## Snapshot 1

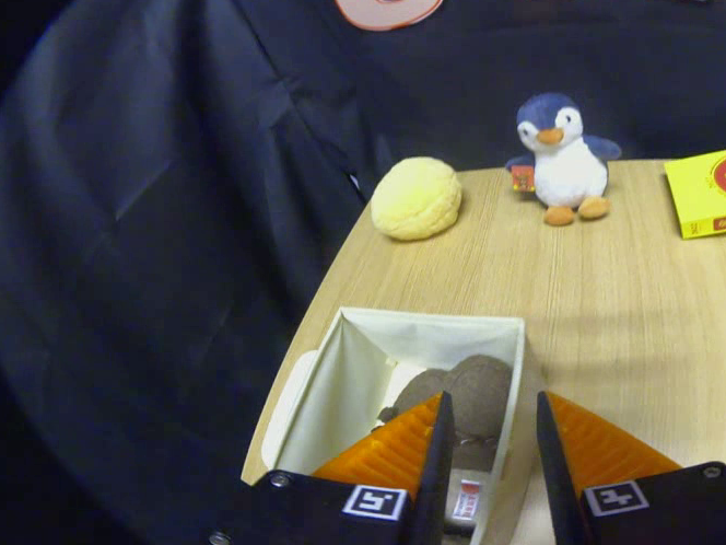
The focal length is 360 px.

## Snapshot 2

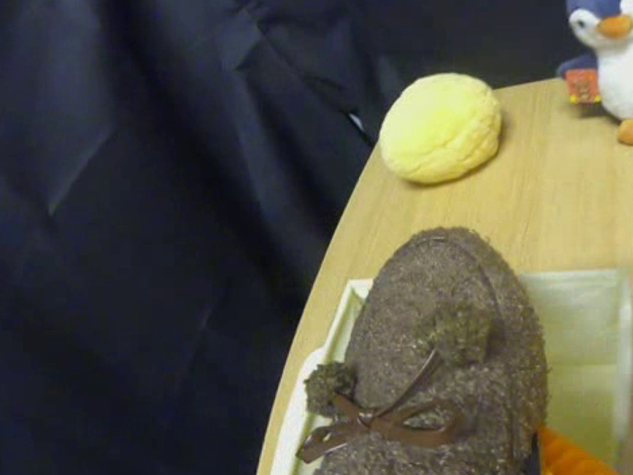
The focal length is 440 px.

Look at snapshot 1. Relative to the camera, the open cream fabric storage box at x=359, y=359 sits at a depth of 39.7 cm.
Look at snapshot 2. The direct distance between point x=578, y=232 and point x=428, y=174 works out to 20.7 cm.
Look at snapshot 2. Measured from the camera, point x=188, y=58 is 87.8 cm away.
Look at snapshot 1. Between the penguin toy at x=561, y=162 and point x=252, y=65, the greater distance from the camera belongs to point x=252, y=65.
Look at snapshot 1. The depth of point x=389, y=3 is 56.9 cm.
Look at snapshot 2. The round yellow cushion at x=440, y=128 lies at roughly 48.7 cm from the camera.
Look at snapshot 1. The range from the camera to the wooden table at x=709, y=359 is 25.0 cm.
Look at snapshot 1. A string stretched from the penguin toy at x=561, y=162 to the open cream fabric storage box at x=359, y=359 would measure 40.9 cm.
